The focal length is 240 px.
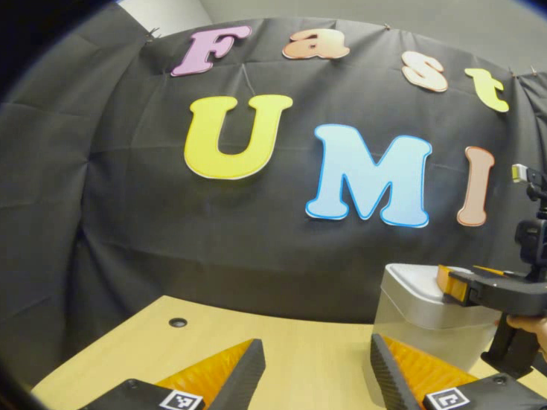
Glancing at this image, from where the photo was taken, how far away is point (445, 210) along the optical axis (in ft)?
1.940

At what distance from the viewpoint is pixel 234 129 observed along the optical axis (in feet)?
2.332

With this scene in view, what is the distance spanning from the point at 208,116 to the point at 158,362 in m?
0.790

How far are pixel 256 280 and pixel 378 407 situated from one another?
0.538m

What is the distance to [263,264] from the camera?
27.72 inches

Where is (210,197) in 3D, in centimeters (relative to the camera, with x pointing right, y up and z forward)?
(-19.5, 3.0, 71.6)

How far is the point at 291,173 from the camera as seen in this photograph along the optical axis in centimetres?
68.9

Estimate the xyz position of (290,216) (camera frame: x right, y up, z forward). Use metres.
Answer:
(0.049, -0.036, 0.691)

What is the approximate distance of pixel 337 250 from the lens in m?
0.676

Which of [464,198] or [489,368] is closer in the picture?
[489,368]

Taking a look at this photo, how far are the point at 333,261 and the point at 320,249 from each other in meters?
0.058

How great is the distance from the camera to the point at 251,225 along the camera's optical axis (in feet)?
2.312

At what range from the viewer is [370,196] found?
65.4cm

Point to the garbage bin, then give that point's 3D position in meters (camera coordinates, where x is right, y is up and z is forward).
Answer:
[428, 325], at (0.200, -0.177, 0.226)

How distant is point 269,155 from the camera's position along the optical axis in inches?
27.41

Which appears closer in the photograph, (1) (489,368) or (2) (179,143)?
(1) (489,368)

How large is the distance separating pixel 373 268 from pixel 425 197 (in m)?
0.296
